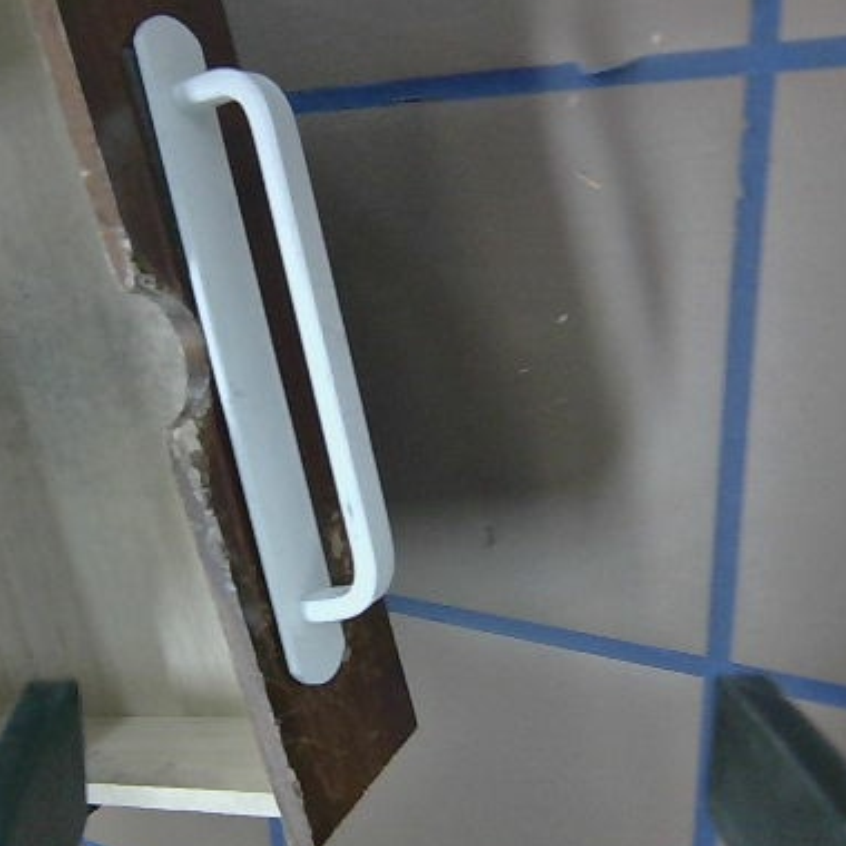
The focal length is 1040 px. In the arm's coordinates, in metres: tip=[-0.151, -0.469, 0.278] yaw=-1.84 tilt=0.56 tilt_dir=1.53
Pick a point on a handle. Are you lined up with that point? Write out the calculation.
Handle: at (183, 90)
Going straight down, the gripper lands at: (759, 333)
Error right in the picture ≈ -0.127 m
Error up in the picture ≈ 0.088 m
Picture right, in the arm's axes = (cos(yaw), sin(yaw)) = (cos(-1.84), sin(-1.84)) = (-0.266, -0.964)
Picture up, in the arm's axes = (-sin(yaw), cos(yaw)) = (0.964, -0.266)
Move = error right * picture right + error up * picture up = -0.127 * (-0.266, -0.964) + 0.088 * (0.964, -0.266) = (0.119, 0.099) m
New position = tip + move = (-0.151, -0.469) + (0.119, 0.099) = (-0.032, -0.370) m
Length of the move = sqrt(0.119^2 + 0.099^2) = 0.155 m
Lined up (within 0.02 m)? 0.155 >= 0.02, so no
